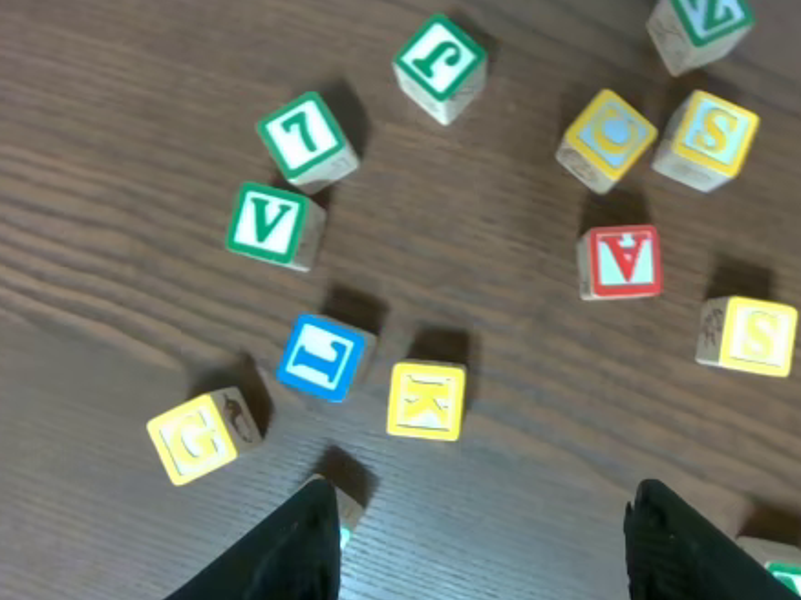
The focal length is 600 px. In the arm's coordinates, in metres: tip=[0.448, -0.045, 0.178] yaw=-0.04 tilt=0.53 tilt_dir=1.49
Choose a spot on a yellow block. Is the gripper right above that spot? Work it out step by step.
Yellow block: at (427, 397)
Where the gripper would land: (467, 410)
Error right in the image: about -0.017 m
Error up in the image: about 0.005 m
Image right, in the arm's axes = (cos(yaw), sin(yaw)) = (cos(-0.04), sin(-0.04)) = (0.999, -0.040)
Image up, in the arm's axes = (-sin(yaw), cos(yaw)) = (0.040, 0.999)
Move = error right * image right + error up * image up = -0.017 * (0.999, -0.040) + 0.005 * (0.040, 0.999) = (-0.017, 0.006) m
Target = tip + move = (0.448, -0.045) + (-0.017, 0.006) = (0.431, -0.039) m
Length of the move = sqrt((-0.017)^2 + 0.006^2) = 0.018 m
Lined up (within 0.02 m)? 0.018 < 0.02, so yes
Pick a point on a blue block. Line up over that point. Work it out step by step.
Blue block: at (324, 346)
Where the gripper would land: (467, 410)
Error right in the image: about -0.060 m
Error up in the image: about 0.027 m
Image right, in the arm's axes = (cos(yaw), sin(yaw)) = (cos(-0.04), sin(-0.04)) = (0.999, -0.040)
Image up, in the arm's axes = (-sin(yaw), cos(yaw)) = (0.040, 0.999)
Move = error right * image right + error up * image up = -0.060 * (0.999, -0.040) + 0.027 * (0.040, 0.999) = (-0.059, 0.029) m
Target = tip + move = (0.448, -0.045) + (-0.059, 0.029) = (0.389, -0.016) m
Length of the move = sqrt((-0.059)^2 + 0.029^2) = 0.066 m
Lined up before moving (within 0.02 m)? 0.066 >= 0.02, so no
